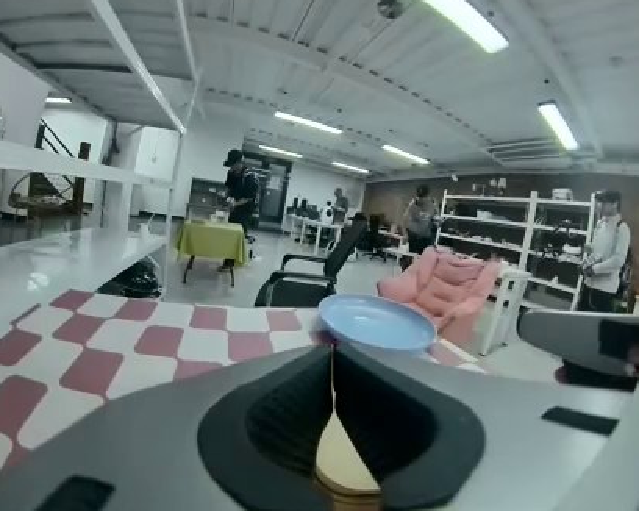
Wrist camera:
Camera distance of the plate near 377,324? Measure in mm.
524 millimeters.
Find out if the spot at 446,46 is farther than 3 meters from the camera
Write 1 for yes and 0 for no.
0
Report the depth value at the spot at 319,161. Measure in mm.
4896 millimeters.
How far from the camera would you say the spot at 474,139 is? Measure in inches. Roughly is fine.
133 inches.
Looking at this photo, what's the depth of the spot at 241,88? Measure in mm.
3340 millimeters.
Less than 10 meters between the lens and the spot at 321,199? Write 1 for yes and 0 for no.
1
